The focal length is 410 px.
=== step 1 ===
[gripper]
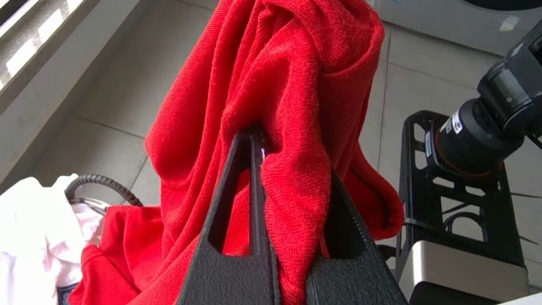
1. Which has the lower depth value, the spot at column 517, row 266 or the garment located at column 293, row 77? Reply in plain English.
Comparing how far the spot at column 517, row 266 and the garment located at column 293, row 77 are from the camera, the nearer is the garment located at column 293, row 77.
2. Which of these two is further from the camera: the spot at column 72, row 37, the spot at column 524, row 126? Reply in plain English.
Of the spot at column 72, row 37 and the spot at column 524, row 126, the one with the larger depth is the spot at column 72, row 37.
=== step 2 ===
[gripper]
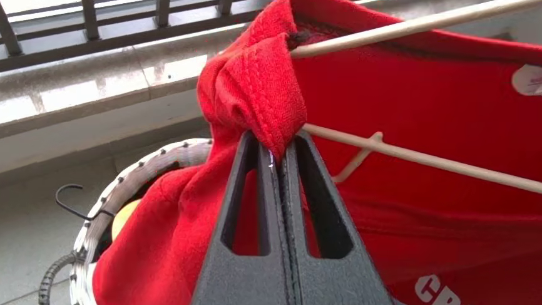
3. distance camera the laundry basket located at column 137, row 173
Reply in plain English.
The laundry basket located at column 137, row 173 appears at a camera distance of 629 millimeters.
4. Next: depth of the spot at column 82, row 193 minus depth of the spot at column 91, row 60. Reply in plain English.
Compared with the spot at column 91, row 60, the spot at column 82, row 193 is farther from the lens by 162 millimeters.
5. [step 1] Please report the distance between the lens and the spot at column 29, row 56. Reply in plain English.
The camera is separated from the spot at column 29, row 56 by 799 millimeters.
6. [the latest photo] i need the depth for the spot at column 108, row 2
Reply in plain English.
Measured from the camera, the spot at column 108, row 2 is 714 millimeters away.
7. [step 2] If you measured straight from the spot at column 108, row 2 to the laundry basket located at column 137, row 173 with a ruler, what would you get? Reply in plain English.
The distance from the spot at column 108, row 2 to the laundry basket located at column 137, row 173 is 327 millimeters.
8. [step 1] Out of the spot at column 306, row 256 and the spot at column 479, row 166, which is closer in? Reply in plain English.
Between the spot at column 306, row 256 and the spot at column 479, row 166, the lens is nearest to the spot at column 306, row 256.
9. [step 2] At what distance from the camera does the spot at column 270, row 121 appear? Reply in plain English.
The depth of the spot at column 270, row 121 is 110 millimeters.
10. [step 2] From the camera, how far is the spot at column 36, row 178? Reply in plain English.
The spot at column 36, row 178 sits 871 millimeters from the camera.
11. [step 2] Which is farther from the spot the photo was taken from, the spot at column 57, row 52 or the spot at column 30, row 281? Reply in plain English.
Of the pair the spot at column 57, row 52 and the spot at column 30, row 281, the one farther out is the spot at column 30, row 281.
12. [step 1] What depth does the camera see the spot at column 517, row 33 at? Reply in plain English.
The estimated depth of the spot at column 517, row 33 from the camera is 1381 millimeters.
